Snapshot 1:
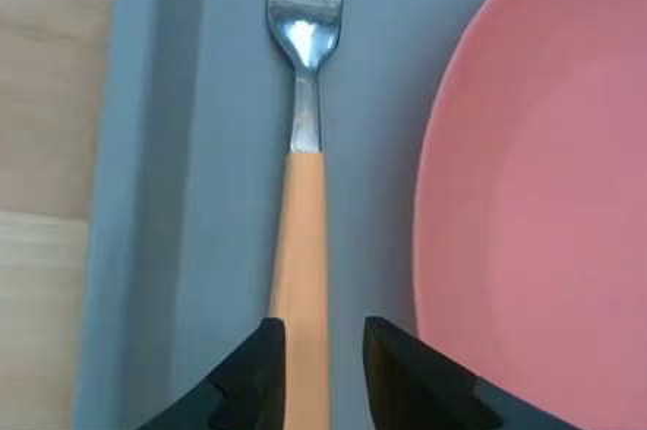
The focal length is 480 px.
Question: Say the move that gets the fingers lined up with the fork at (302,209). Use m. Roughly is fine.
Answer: 0.00 metres to the left / 0.02 metres up

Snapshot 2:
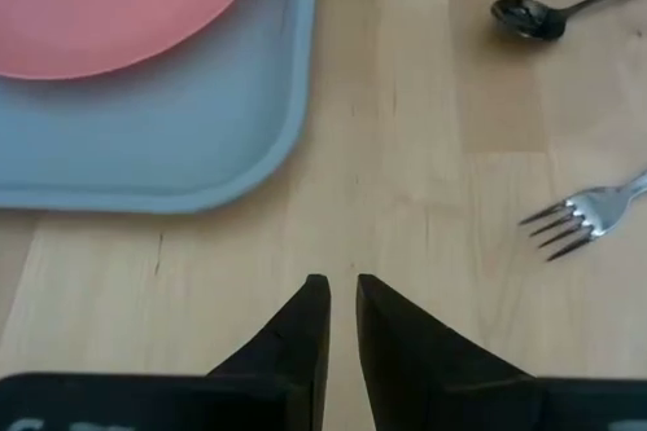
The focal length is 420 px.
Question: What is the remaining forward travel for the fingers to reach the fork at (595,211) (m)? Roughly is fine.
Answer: Roughly 0.11 metres

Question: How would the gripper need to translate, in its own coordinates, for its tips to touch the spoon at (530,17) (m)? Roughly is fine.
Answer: 0.13 metres to the right / 0.09 metres up / 0.18 metres forward

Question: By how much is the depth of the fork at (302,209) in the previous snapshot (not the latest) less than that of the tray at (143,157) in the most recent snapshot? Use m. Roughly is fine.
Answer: 0.11 metres

